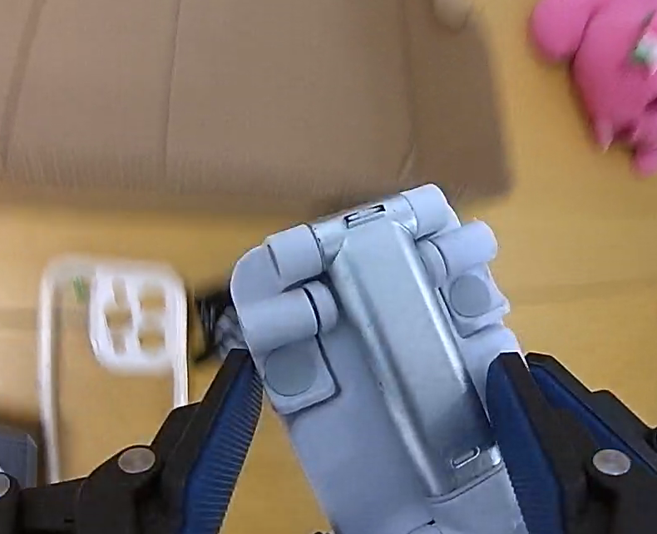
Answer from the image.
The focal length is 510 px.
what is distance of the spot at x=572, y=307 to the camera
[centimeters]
Roughly 39.5 centimeters from the viewpoint.
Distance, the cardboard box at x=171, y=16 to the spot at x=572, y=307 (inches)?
Just about 14.7 inches.
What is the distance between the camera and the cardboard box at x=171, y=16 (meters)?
The depth is 0.255 meters.
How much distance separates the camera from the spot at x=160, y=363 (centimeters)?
24.0 centimeters from the camera.
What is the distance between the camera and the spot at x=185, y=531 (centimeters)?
Roughly 6.8 centimeters from the viewpoint.
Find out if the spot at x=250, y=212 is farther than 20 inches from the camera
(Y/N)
N
